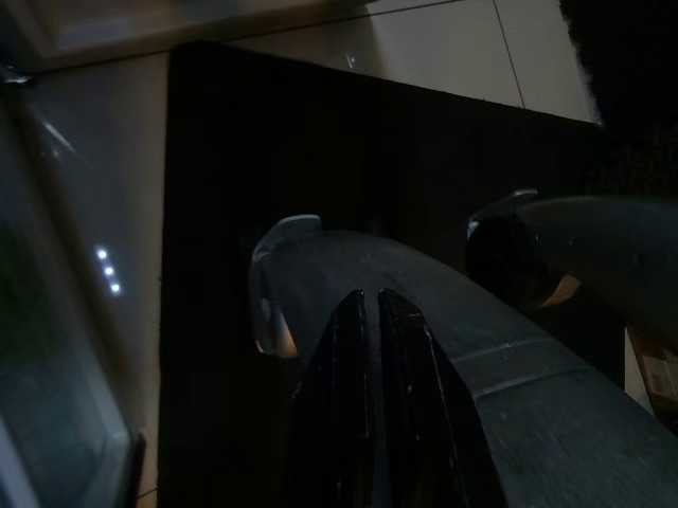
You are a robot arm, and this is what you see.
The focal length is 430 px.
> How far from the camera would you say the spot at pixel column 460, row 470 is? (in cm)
around 6.3 cm
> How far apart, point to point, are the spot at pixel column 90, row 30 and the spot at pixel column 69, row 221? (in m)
around 0.226 m
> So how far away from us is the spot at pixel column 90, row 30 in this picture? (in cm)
around 50.3 cm
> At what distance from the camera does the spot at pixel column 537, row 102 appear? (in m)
around 0.829 m
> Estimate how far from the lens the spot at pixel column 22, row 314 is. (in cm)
around 39.5 cm
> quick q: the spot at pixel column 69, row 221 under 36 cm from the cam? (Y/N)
N
